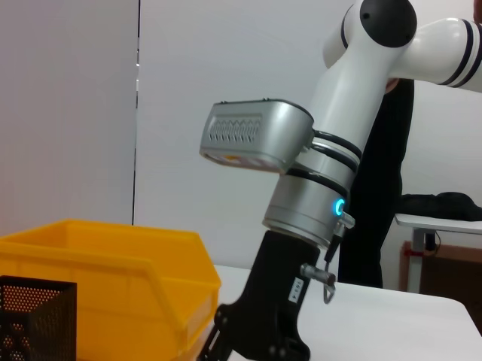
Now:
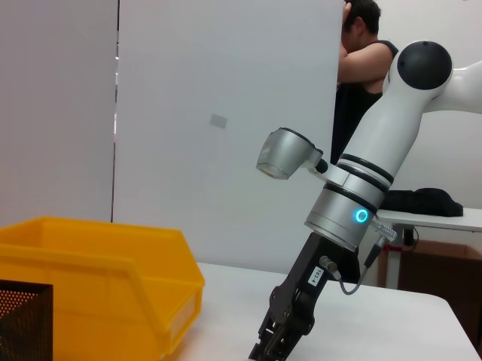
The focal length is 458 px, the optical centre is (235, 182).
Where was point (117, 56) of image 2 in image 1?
[137, 63]
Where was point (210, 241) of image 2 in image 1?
[228, 244]
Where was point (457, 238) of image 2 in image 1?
[481, 243]
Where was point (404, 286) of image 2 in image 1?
[426, 291]
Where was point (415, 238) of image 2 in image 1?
[437, 242]
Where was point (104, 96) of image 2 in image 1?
[125, 103]
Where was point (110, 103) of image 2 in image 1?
[131, 110]
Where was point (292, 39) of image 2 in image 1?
[308, 45]
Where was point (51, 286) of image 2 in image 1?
[75, 284]
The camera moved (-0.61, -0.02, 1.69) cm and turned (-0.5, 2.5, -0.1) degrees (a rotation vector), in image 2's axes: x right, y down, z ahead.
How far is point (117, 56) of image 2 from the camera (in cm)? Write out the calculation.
In image 1: (137, 63)
Lens distortion: small
With the camera's turn undone = (137, 63) rotated by (0.5, -2.5, 0.1) degrees = (116, 57)
Parallax in x = 116 - 117 = -1 px, too small to triangulate
Depth by eye: about 84.7 cm
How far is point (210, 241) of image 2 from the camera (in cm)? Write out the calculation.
In image 1: (228, 244)
Lens distortion: small
With the camera's turn undone = (228, 244) rotated by (0.5, -2.5, 0.1) degrees = (208, 240)
Parallax in x = 208 - 210 = -2 px, too small to triangulate
Depth by eye: about 85.3 cm
